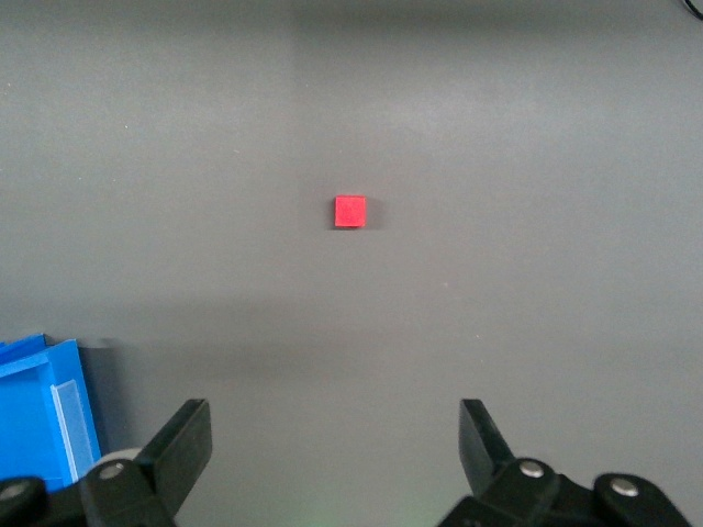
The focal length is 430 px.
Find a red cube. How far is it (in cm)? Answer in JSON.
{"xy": [349, 208], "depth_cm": 53.7}
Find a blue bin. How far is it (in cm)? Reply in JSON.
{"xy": [47, 427], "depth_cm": 57.0}
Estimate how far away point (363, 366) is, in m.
0.592
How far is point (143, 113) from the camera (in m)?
0.527
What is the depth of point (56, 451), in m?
0.582
